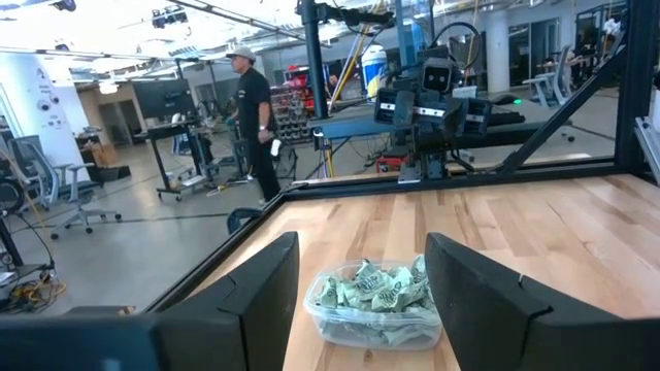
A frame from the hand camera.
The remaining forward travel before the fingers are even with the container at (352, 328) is 14.1 centimeters.
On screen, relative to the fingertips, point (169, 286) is lower.
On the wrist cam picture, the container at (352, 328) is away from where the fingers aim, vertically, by 16.4 centimeters down.
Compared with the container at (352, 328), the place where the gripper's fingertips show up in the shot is higher.
